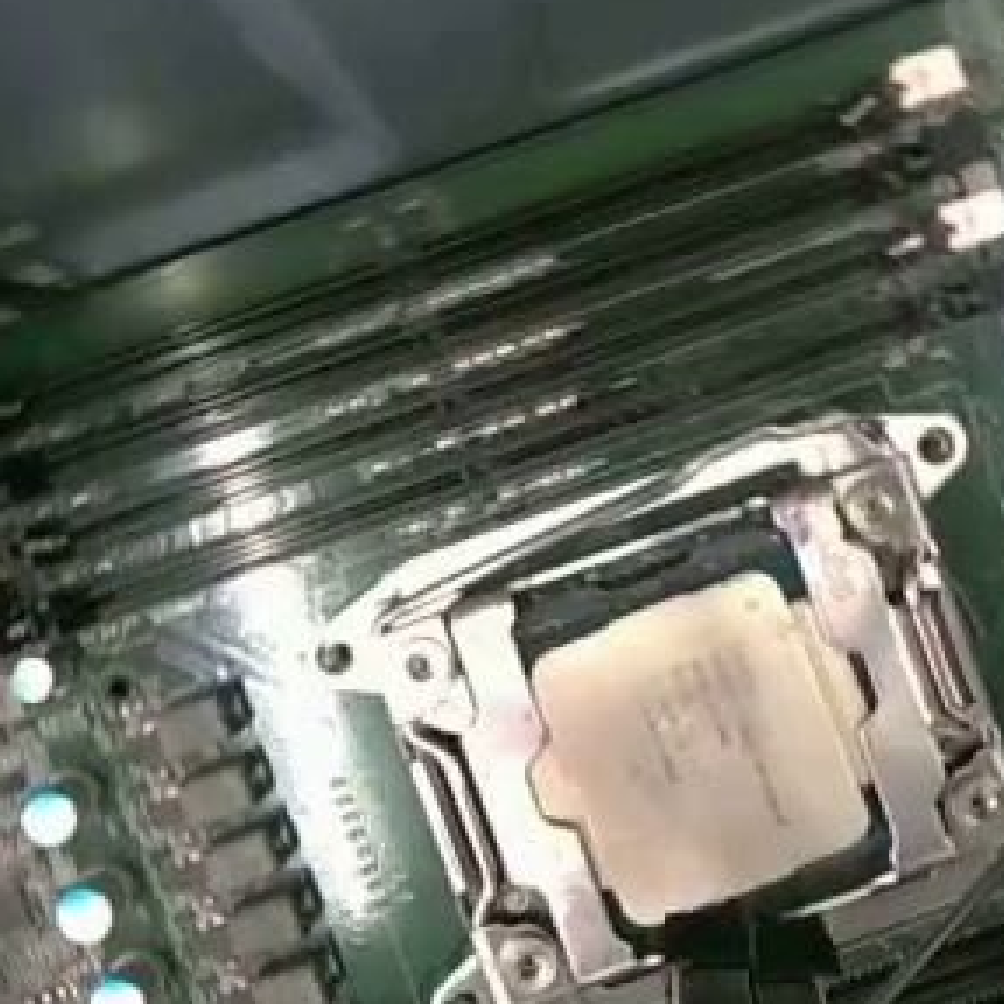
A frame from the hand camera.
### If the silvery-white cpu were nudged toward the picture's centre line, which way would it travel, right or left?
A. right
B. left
B.

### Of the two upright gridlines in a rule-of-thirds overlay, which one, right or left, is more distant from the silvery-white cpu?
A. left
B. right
A.

